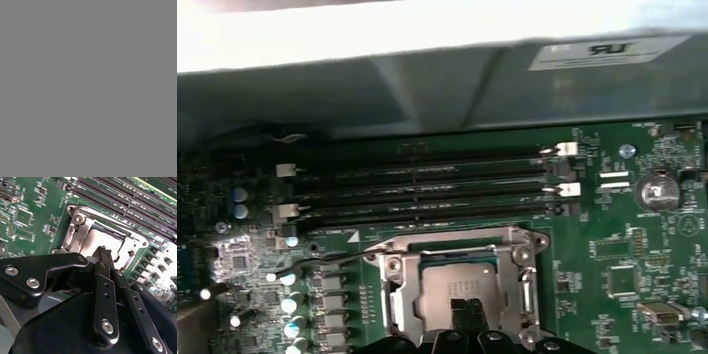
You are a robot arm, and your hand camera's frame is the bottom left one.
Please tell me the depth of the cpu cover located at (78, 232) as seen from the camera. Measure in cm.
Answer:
16.2 centimetres
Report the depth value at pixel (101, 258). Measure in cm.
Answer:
14.3 centimetres
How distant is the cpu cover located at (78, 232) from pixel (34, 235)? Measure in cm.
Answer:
5.3 centimetres
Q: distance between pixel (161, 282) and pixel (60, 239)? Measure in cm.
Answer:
14.9 centimetres
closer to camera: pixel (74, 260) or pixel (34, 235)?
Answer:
pixel (74, 260)
